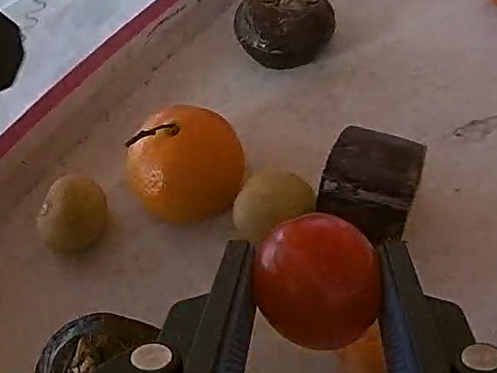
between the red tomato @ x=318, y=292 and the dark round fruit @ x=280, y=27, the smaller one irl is the red tomato.
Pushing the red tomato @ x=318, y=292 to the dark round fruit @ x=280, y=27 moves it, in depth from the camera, farther
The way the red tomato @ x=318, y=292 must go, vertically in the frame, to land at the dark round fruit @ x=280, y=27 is up.
